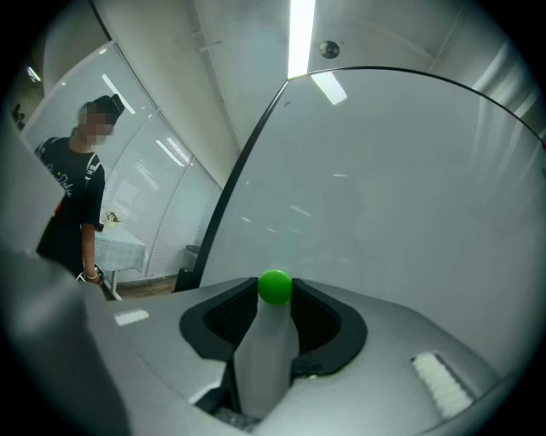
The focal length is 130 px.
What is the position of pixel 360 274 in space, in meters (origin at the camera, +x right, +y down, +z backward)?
(0.071, 0.049, -0.091)

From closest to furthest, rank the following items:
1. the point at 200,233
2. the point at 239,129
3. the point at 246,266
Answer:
the point at 246,266, the point at 239,129, the point at 200,233

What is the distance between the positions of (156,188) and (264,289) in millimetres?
2373

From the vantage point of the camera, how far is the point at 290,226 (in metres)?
0.134

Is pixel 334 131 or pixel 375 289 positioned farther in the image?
pixel 334 131

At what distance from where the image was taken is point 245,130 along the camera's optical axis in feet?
8.145

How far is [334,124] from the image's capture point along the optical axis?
0.514ft

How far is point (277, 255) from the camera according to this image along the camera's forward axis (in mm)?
129

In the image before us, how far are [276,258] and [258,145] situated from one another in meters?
0.192

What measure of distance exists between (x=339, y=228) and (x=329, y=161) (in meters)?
0.082

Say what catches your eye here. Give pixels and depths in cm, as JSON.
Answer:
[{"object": "green magnet", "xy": [275, 288], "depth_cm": 10.2}]

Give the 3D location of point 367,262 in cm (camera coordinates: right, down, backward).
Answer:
(7.8, 4.0, -9.2)

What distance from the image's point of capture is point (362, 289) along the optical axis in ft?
0.282

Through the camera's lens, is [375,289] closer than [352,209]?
Yes

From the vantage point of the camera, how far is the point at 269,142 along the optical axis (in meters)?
0.201

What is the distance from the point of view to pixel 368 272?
0.291ft

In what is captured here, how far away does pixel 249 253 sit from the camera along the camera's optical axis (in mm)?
143

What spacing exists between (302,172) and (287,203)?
44mm
